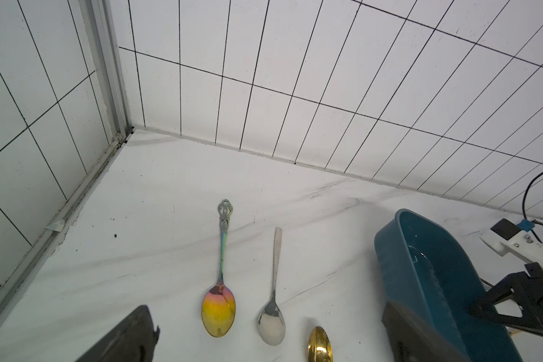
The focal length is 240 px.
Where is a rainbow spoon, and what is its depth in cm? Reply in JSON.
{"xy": [218, 310], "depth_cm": 27.9}
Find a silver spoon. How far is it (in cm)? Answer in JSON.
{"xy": [271, 321], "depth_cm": 30.3}
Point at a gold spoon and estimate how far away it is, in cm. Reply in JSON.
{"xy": [320, 359], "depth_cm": 28.5}
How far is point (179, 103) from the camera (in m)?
0.461
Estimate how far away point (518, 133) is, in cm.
49.2
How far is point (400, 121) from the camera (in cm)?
47.5
